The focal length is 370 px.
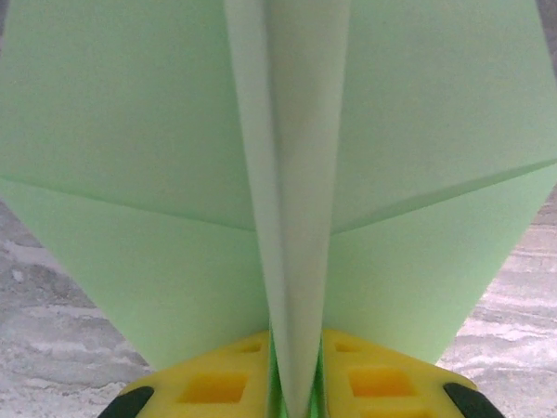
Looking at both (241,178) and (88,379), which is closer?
(241,178)

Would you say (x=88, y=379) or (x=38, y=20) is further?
(x=88, y=379)

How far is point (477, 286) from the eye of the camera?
80mm

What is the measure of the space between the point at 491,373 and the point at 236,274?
7.6 centimetres

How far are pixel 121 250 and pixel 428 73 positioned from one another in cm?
7.2

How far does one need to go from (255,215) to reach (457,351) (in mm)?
67

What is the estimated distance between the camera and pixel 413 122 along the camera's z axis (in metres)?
0.072

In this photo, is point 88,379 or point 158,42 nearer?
point 158,42

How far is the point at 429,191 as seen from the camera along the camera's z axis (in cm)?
7.4

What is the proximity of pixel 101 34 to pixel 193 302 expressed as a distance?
5.7cm

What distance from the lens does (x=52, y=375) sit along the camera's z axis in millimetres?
96

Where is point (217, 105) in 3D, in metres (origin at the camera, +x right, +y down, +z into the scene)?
(-0.012, -0.021, 0.073)

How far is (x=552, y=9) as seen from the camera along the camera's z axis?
7.6 centimetres

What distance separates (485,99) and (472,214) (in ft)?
0.075

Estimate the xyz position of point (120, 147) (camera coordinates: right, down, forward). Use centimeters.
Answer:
(-3.1, -1.2, 7.3)

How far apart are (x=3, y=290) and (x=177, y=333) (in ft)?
0.150

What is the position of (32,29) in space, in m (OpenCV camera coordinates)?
(-0.046, -0.034, 0.070)

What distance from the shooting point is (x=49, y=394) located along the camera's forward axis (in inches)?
3.85

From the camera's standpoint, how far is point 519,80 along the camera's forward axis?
0.071 metres

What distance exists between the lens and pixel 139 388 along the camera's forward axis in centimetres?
6.5

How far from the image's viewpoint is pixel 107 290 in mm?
81
